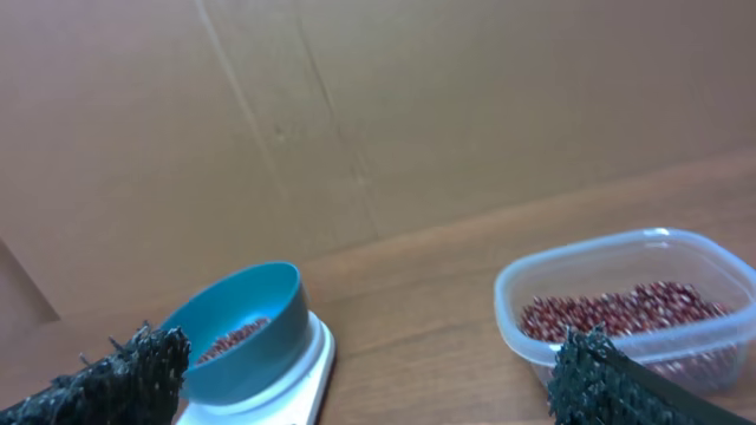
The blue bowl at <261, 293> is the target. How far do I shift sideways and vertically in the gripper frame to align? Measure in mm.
Left 138 millimetres and down 212 millimetres.
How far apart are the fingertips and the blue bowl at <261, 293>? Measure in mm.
Roughly 398 millimetres.
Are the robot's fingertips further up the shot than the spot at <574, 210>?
No.
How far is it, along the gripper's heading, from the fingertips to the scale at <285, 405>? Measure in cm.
Roughly 17.1 centimetres.
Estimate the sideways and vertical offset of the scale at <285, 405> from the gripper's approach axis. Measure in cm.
Left 8.3 centimetres and down 23.6 centimetres.
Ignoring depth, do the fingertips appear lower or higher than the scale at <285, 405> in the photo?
Higher.
